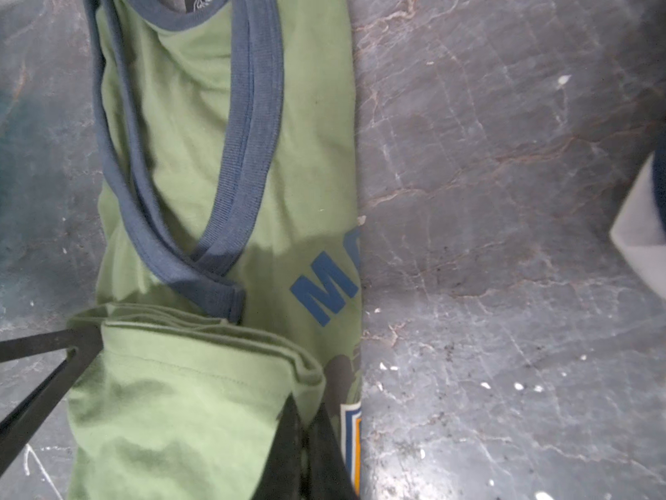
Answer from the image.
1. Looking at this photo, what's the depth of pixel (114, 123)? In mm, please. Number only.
186
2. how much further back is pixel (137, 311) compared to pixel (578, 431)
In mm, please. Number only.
27
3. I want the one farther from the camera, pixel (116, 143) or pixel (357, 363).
pixel (116, 143)
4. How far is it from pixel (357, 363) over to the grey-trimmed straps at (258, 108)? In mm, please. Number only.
142
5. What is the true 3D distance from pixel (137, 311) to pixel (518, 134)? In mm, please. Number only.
223
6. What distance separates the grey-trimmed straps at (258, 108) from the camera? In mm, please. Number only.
156
